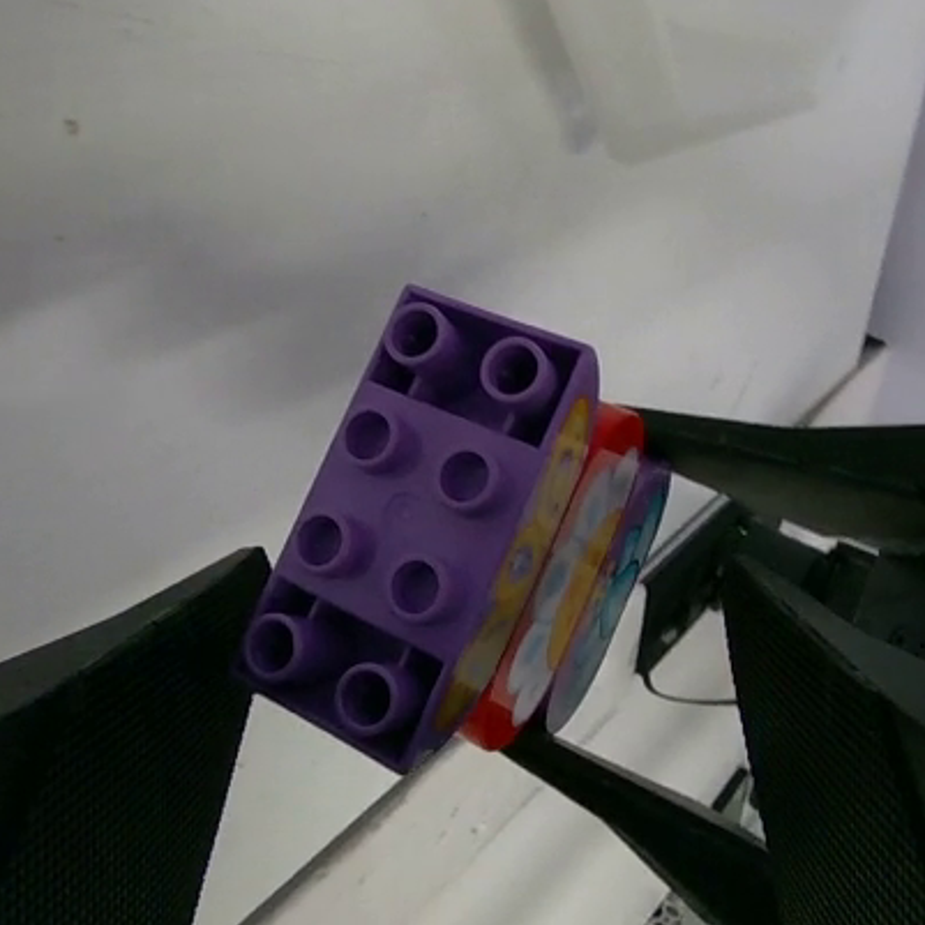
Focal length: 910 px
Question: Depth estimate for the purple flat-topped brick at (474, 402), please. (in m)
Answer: 0.129 m

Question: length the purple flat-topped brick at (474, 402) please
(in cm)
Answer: 6.0 cm

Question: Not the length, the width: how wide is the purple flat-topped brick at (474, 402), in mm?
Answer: 33 mm

